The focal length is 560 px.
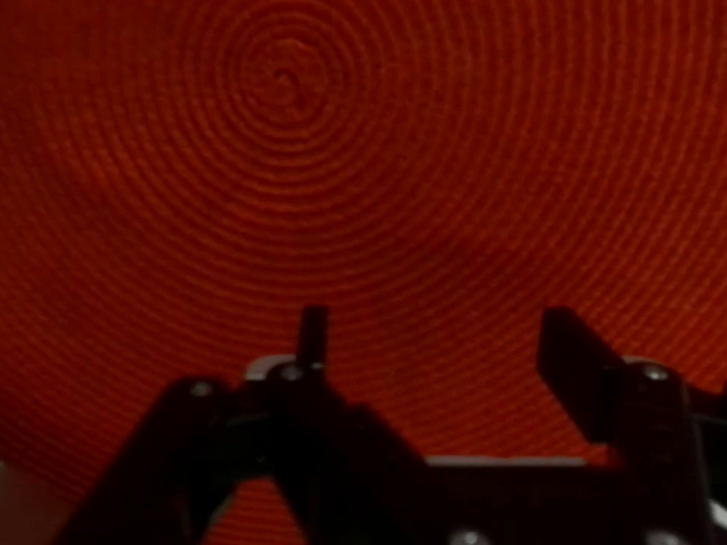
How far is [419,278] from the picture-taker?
189mm

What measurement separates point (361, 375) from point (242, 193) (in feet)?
0.252

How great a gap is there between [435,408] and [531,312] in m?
0.049

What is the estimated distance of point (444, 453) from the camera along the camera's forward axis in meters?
0.209

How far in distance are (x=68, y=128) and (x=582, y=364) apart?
0.169 meters

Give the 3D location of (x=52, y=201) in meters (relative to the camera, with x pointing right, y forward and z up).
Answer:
(-0.105, 0.183, 0.024)

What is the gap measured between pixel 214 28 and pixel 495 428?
165 millimetres

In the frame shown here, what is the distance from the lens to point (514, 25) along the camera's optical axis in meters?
0.163

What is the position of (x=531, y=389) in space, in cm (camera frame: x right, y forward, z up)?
(5.9, 19.9, -4.1)

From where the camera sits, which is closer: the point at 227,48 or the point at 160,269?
the point at 227,48

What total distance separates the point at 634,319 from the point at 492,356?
4.8 cm

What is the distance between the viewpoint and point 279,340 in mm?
198

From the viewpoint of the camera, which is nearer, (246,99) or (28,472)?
(246,99)

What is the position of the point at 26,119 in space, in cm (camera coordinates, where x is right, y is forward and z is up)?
(-10.9, 17.5, 4.9)

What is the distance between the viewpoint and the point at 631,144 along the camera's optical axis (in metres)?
0.173

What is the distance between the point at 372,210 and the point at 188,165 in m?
0.062

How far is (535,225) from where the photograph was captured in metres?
0.182

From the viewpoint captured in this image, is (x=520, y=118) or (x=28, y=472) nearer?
(x=520, y=118)

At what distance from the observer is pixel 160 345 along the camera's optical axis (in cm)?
19.9

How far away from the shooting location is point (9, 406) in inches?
8.09

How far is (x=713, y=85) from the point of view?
0.549 feet
